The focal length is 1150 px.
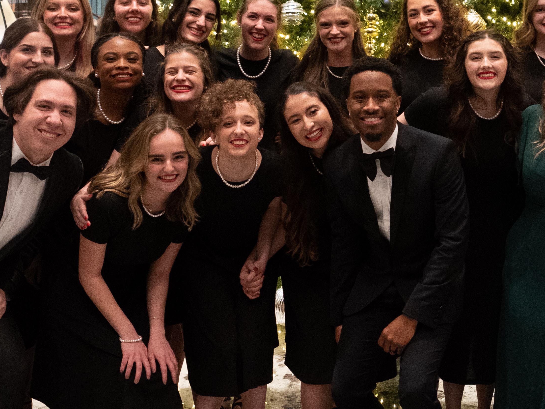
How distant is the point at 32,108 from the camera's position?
328 cm

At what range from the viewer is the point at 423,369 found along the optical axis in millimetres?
3402

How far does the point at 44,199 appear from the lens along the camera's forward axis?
3443mm

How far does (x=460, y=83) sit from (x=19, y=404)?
1.69 metres

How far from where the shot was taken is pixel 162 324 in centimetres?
368

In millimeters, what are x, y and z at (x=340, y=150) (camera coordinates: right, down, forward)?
(215, -167, 3520)

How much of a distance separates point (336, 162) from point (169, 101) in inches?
25.1

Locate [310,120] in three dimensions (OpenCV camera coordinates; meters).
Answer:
(0.12, -0.26, 3.52)

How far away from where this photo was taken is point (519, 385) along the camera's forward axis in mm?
3528

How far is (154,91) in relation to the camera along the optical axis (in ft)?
12.9

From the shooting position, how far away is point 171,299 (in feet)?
12.5

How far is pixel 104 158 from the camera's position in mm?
3846

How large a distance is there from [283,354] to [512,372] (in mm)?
2364

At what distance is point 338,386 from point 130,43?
1.30 meters

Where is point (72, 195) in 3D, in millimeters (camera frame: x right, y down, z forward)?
(-584, -29, 3551)

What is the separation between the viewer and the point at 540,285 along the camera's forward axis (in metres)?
3.50
